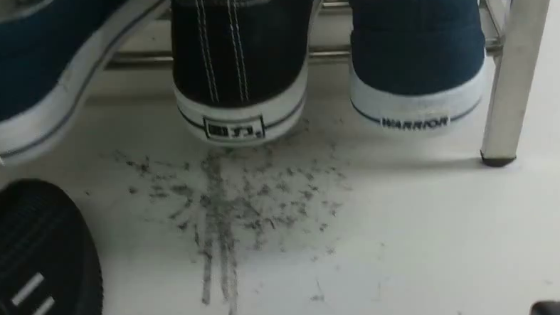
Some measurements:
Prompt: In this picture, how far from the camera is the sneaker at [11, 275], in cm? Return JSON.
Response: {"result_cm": 30.2}

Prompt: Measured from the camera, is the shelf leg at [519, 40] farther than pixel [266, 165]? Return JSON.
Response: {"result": false}

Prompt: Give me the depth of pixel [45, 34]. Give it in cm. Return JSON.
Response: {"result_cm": 34.1}

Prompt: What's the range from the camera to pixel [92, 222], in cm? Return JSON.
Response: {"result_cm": 40.9}

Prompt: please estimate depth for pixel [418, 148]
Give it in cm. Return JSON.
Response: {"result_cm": 44.1}

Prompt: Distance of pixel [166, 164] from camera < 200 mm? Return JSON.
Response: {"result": false}

